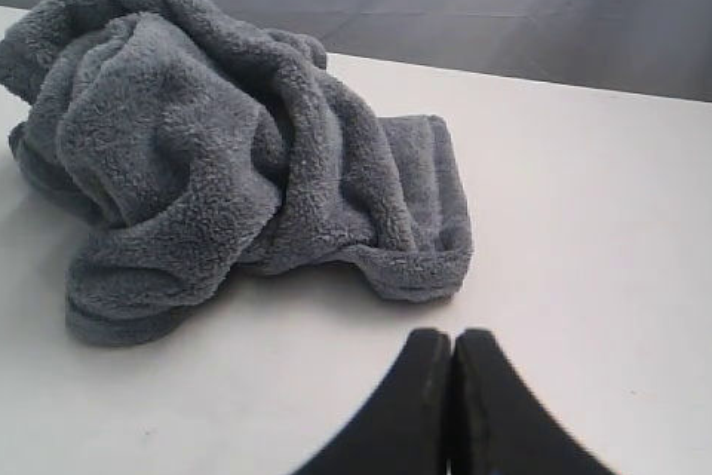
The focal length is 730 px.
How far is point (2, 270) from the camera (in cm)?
38.1
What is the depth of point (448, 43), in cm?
112.8
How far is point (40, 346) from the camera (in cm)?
34.4
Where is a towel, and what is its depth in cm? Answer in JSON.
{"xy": [198, 132], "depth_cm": 34.4}
